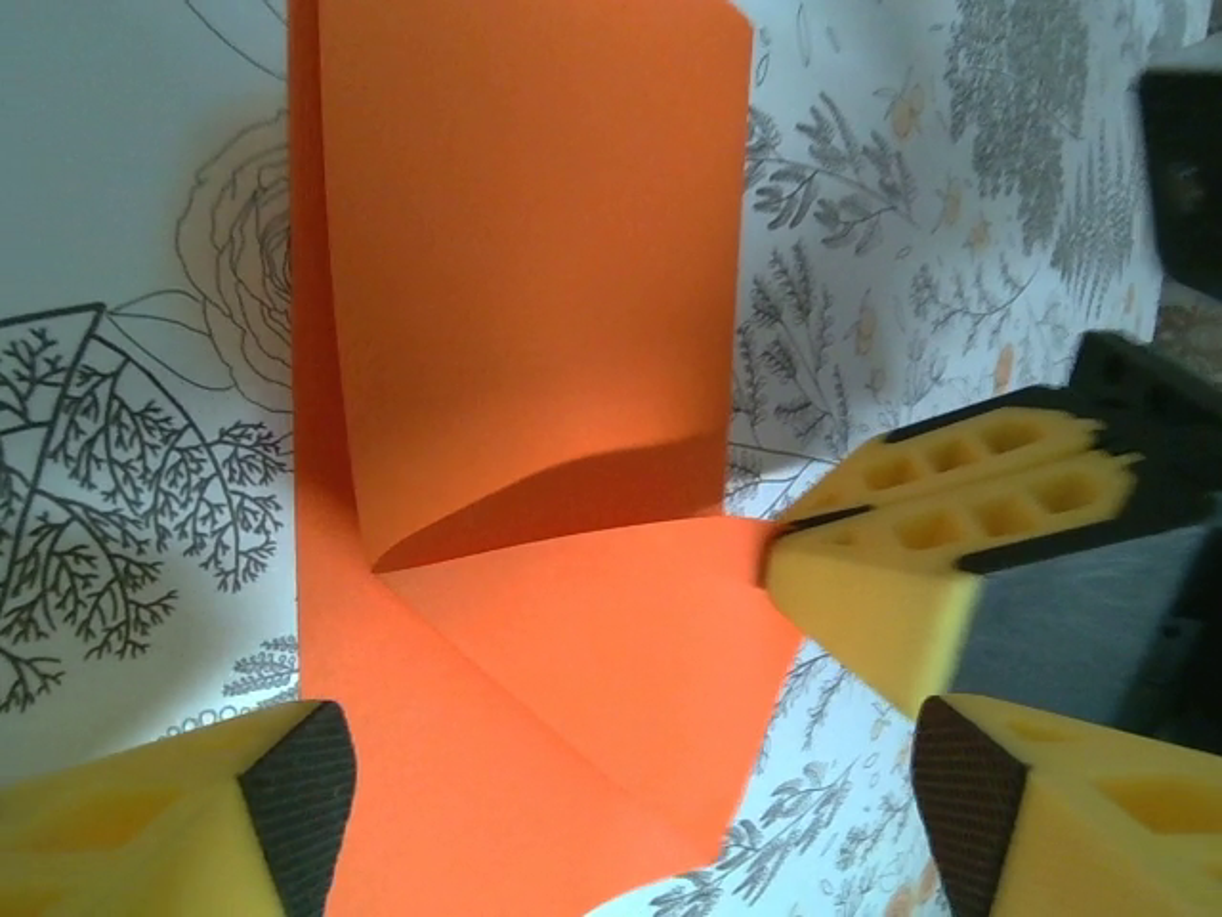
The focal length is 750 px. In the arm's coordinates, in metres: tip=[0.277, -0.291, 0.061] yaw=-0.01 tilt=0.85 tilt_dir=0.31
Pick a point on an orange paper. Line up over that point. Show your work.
Orange paper: at (558, 702)
Going straight down, the gripper lands at: (428, 628)
Error right in the picture ≈ 0.027 m
Error up in the picture ≈ -0.025 m
Picture right, in the arm's axes = (cos(yaw), sin(yaw)) = (cos(-0.01), sin(-0.01)) = (1.000, -0.010)
Picture up, in the arm's axes = (-sin(yaw), cos(yaw)) = (0.010, 1.000)
Move = error right · picture right + error up · picture up = 0.027 · (1.000, -0.010) + (-0.025) · (0.010, 1.000) = (0.027, -0.025) m
Target = tip + move = (0.277, -0.291) + (0.027, -0.025) = (0.304, -0.316) m
Length of the move = √(0.027² + (-0.025)²) = 0.037 m
Lined up to begin with (within 0.02 m)? 0.037 ≥ 0.02, so no
